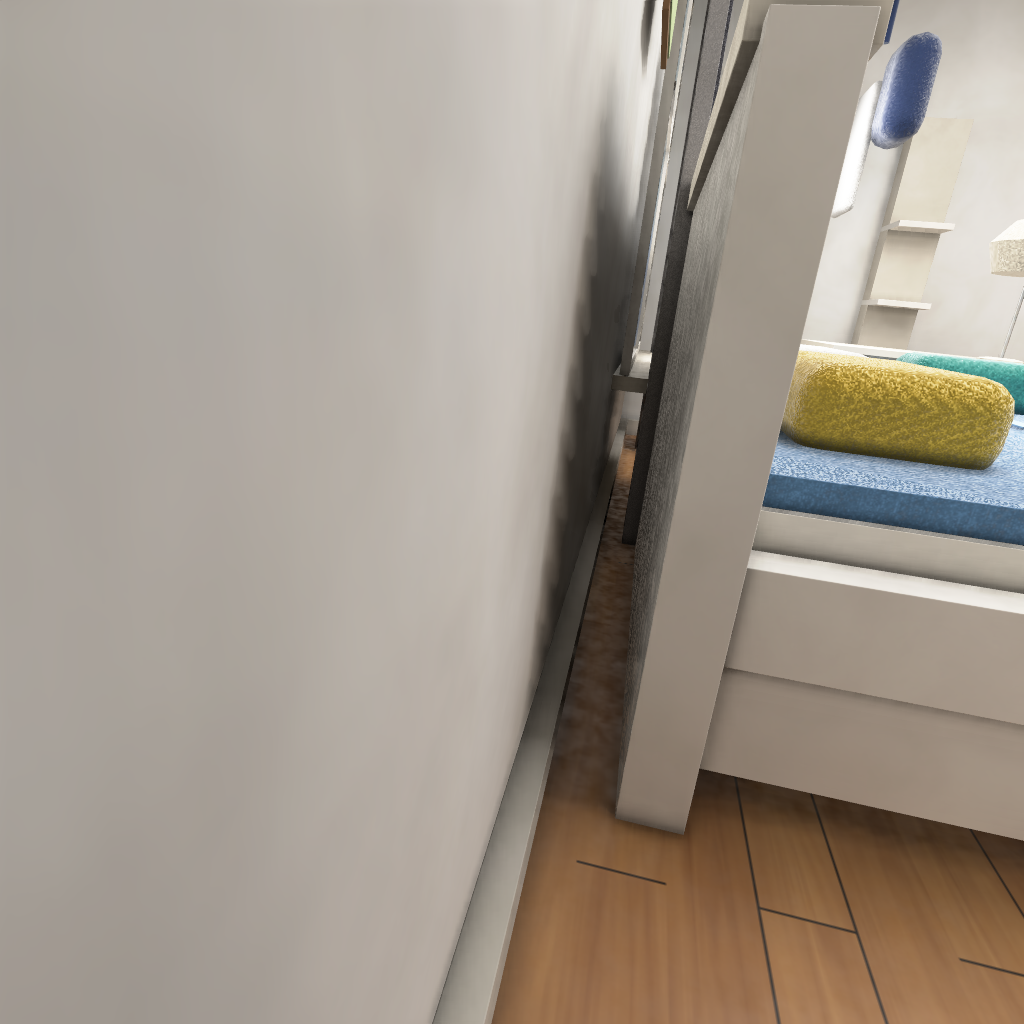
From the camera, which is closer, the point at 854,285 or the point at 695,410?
the point at 695,410

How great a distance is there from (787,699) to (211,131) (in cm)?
99.3

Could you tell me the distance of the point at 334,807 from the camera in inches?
10.73

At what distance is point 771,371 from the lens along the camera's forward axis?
30.07 inches

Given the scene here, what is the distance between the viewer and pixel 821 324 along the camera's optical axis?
3.793 meters

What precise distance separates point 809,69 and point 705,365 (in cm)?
32.1

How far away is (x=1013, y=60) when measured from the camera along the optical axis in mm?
3243

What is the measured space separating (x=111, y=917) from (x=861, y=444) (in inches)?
48.79

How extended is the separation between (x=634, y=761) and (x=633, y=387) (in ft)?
4.712

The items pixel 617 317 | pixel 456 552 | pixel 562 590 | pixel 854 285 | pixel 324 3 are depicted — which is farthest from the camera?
pixel 854 285

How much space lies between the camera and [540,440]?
0.705 metres

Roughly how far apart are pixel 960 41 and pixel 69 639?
15.408 ft

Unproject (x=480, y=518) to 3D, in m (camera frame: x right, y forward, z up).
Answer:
(-0.024, 0.466, -0.005)

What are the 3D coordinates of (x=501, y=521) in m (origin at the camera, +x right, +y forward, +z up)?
(-0.009, 0.551, -0.008)

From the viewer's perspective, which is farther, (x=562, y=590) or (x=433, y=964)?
(x=562, y=590)

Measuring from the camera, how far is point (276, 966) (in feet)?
0.788

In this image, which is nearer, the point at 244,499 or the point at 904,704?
the point at 244,499

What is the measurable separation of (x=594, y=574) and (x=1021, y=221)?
2480 millimetres

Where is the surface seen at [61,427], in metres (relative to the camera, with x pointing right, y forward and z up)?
(-0.082, 0.113, 0.015)

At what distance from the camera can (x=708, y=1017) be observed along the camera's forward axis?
29.02 inches

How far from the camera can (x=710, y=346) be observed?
77.0 centimetres

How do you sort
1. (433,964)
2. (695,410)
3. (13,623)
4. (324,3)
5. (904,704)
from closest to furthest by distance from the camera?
(13,623) → (324,3) → (433,964) → (695,410) → (904,704)

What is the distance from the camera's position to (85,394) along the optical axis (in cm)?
11.7
